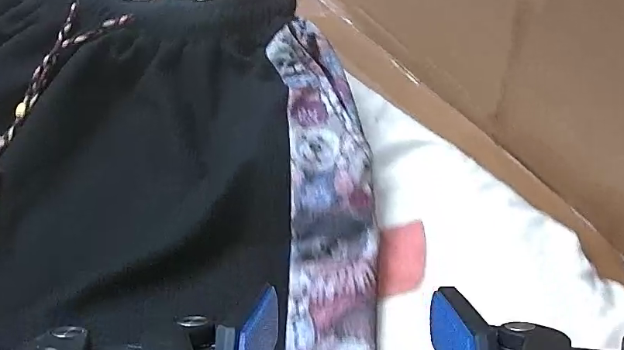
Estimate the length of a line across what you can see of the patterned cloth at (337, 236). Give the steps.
Physical size ≈ 4.8 cm
Endpoints: (292, 238), (377, 236)
Size in pixels = √((377 − 292)² + (238 − 236)²) = 85 px
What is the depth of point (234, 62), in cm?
38.3
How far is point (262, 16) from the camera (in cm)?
39.2
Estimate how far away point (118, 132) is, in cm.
35.8
